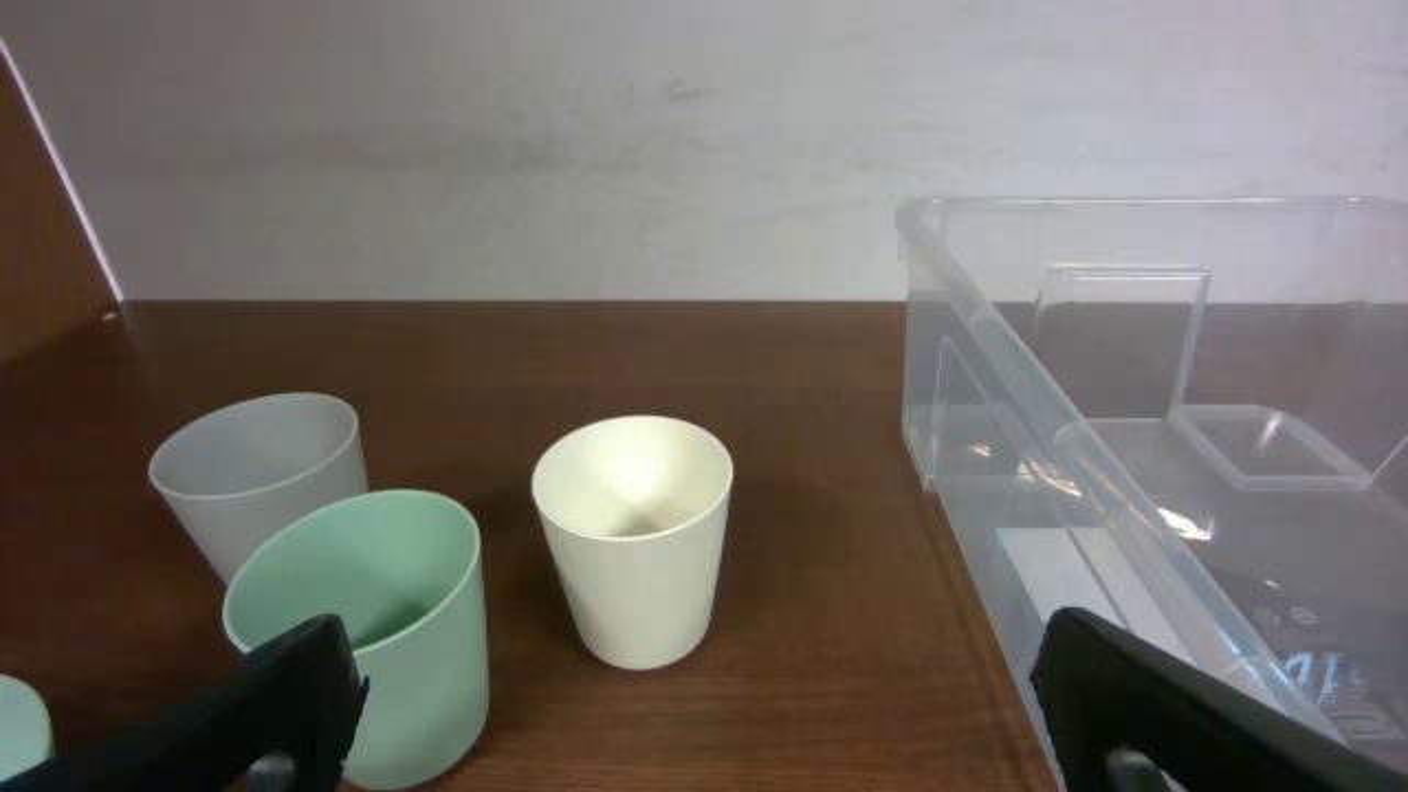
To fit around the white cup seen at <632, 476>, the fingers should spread 6.3 cm.
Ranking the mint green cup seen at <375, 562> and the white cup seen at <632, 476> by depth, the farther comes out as the white cup.
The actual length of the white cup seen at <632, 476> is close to 10.3 cm.
